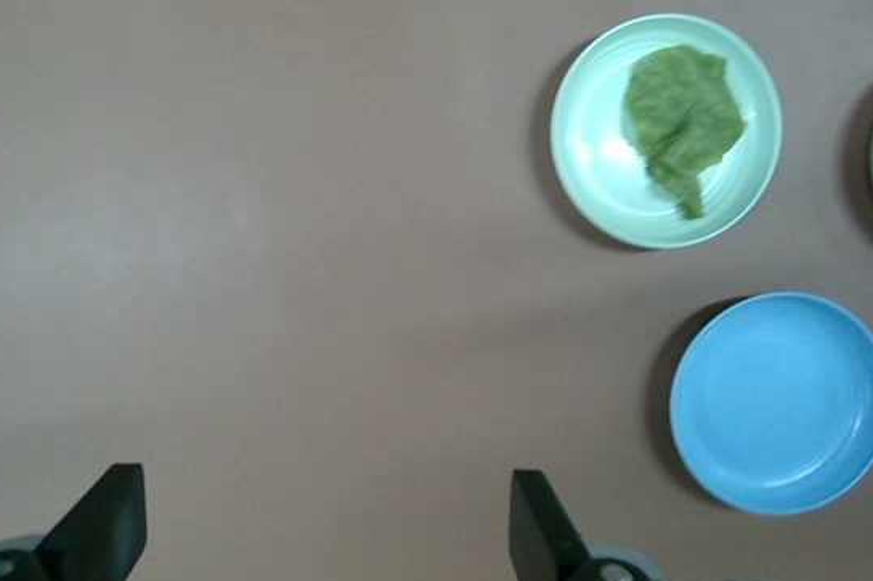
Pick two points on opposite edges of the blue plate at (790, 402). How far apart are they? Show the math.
Real size ~ 19.6 cm
Edge pixels: (772, 294), (772, 515)
Size in pixels = 515 - 294 = 221 px
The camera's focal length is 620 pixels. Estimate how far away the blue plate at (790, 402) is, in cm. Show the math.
Distance from the camera = focal length * real size / size in pixels = 620 * 19.6 / 221 = 55.0 cm
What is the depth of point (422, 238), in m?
0.557
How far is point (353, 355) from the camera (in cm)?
56.0
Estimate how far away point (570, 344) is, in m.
0.564
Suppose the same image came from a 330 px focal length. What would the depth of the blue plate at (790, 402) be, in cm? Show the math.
Distance from the camera = focal length * real size / size in pixels = 330 * 19.6 / 221 = 29.3 cm
